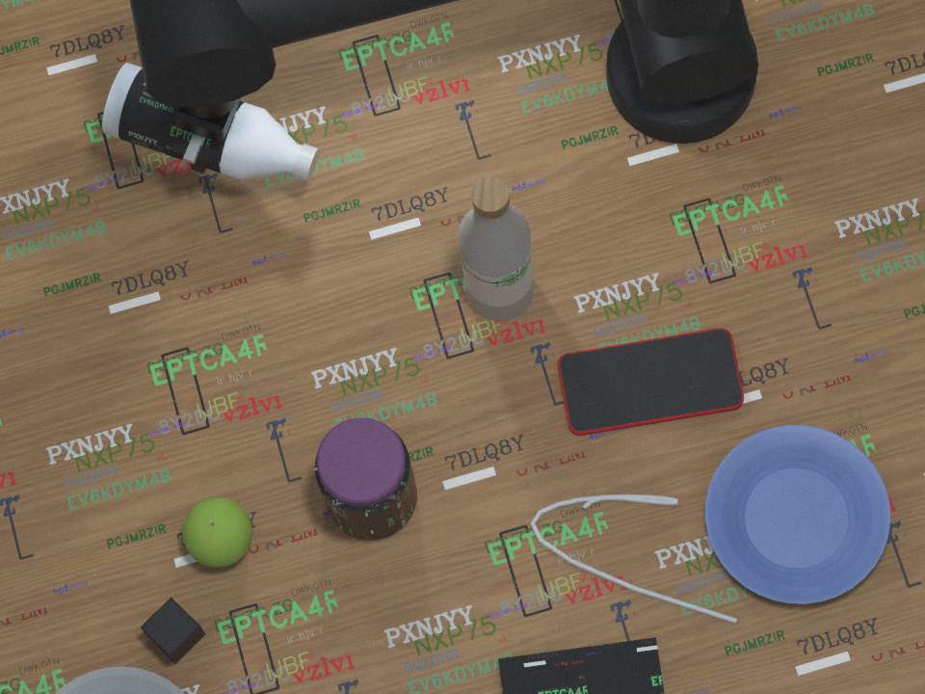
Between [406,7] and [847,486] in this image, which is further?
[847,486]

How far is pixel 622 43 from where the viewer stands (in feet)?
8.013

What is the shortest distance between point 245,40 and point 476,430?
45.0 centimetres

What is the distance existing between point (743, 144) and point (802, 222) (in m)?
0.090

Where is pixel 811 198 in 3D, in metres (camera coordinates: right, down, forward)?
(0.310, -0.132, 2.426)

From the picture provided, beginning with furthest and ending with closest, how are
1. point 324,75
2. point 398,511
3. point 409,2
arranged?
point 324,75 → point 398,511 → point 409,2

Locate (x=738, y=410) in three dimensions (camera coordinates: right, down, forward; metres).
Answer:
(0.239, 0.055, 2.369)

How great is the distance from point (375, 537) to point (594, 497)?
0.191 m

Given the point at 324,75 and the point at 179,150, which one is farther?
the point at 324,75

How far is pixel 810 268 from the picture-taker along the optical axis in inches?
94.71

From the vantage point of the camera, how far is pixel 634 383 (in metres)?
2.372

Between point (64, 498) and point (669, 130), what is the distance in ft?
2.038

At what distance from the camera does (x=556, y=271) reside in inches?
95.11

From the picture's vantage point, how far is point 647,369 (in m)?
2.375

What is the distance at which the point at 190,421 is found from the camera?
238.9cm

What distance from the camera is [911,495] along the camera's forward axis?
2.338 metres

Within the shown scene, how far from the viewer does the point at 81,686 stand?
2302 millimetres

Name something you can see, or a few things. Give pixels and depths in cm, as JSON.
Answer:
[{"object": "jar", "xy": [366, 478], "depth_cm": 224.0}, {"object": "bottle", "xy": [232, 156], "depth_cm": 234.4}]
